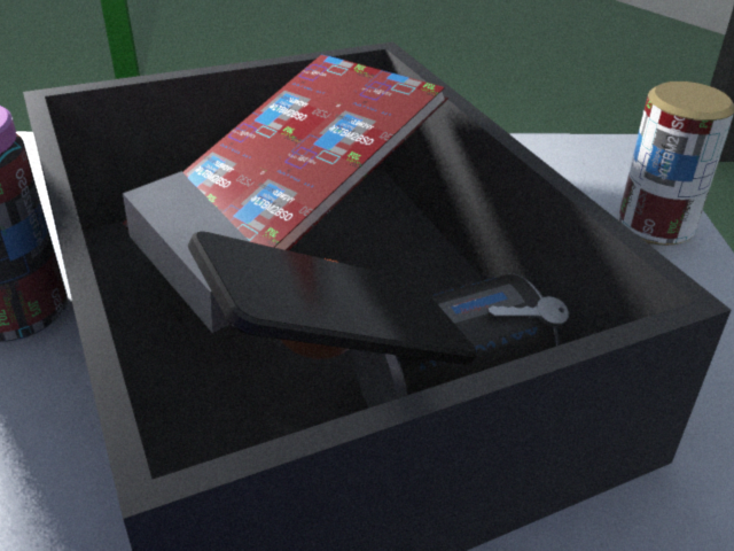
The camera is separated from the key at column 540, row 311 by 44.9 cm.
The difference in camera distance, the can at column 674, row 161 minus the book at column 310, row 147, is 7.7 cm.
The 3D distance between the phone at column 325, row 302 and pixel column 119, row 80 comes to 32.8 cm.
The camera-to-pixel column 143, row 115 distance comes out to 60.6 cm.
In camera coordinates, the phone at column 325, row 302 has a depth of 36.1 cm.
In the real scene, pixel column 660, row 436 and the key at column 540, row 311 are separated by 9.7 cm, point to point.
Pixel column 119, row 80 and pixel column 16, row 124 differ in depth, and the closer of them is pixel column 119, row 80.
